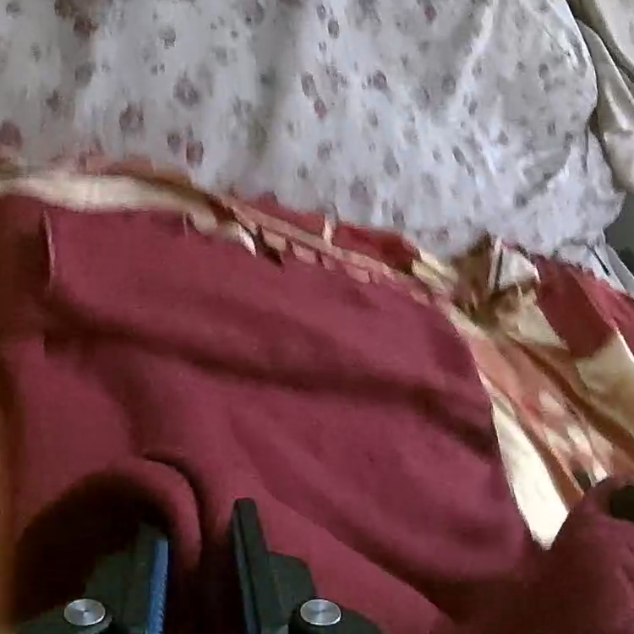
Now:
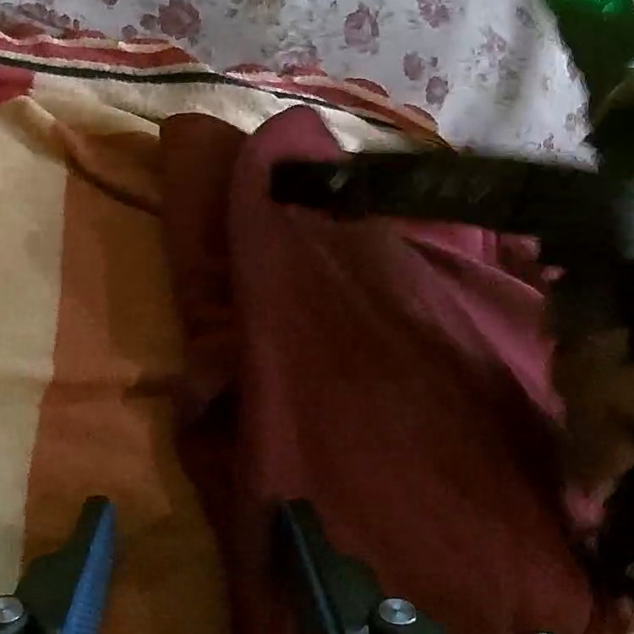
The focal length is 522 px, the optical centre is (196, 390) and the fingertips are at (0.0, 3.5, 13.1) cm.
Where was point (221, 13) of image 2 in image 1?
[34, 126]
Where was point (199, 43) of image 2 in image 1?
[21, 149]
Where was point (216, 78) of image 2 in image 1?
[29, 172]
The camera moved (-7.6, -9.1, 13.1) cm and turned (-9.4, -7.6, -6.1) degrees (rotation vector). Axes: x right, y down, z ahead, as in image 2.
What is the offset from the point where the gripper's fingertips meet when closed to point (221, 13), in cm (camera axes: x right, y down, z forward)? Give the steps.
Same point in image 1: (34, 126)
Lens distortion: too large to triangulate
Depth by eye ≈ 23.6 cm
Right of the camera ≈ 1.4 cm
Down from the camera ≈ -21.1 cm
Offset = (right, down, depth) − fingertips = (1.4, -21.1, 23.6) − (0.0, 3.5, 13.1) = (1.4, -24.6, 10.5) cm
Between the fingers? no
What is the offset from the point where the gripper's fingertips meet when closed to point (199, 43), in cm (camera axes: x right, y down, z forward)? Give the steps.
Same point in image 1: (21, 149)
Lens distortion: too large to triangulate
Depth by eye ≈ 24.6 cm
Right of the camera ≈ 0.2 cm
Down from the camera ≈ -19.5 cm
Offset = (right, down, depth) − fingertips = (0.2, -19.5, 24.6) − (0.0, 3.5, 13.1) = (0.2, -23.0, 11.5) cm
Between the fingers? no
